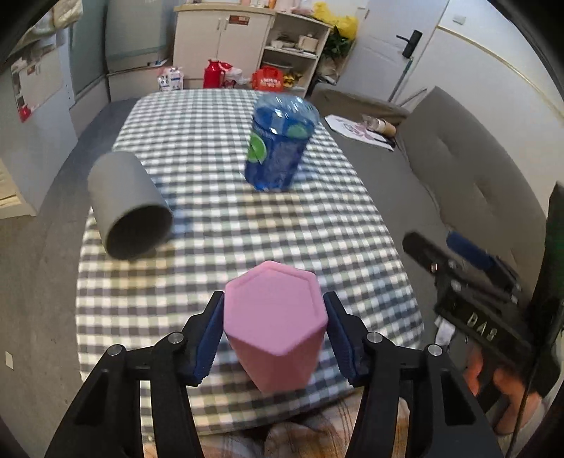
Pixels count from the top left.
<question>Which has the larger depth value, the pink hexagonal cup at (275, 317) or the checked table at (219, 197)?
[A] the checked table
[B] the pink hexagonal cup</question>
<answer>A</answer>
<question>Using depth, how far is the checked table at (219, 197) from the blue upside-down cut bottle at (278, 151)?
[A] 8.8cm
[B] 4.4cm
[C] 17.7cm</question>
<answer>A</answer>
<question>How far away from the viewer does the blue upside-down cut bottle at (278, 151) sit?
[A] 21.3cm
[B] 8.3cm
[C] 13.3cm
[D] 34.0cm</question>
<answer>A</answer>
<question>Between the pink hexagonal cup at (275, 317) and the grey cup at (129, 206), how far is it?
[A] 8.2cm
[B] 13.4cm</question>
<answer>B</answer>
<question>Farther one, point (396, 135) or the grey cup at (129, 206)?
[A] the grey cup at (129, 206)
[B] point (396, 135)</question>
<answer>B</answer>
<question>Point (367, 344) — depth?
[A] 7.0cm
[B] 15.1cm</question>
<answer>A</answer>
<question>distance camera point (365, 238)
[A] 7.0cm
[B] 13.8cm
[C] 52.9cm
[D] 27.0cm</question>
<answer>D</answer>
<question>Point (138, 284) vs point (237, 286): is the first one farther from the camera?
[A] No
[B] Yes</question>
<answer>B</answer>
